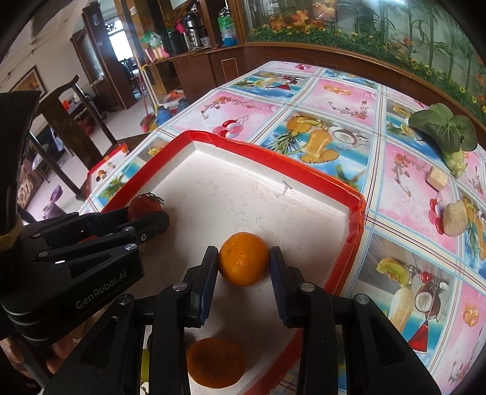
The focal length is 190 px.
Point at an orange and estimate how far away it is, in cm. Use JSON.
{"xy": [243, 262], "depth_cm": 10.2}
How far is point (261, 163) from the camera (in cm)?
16.6
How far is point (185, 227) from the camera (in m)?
0.158
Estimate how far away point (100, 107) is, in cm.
278.6
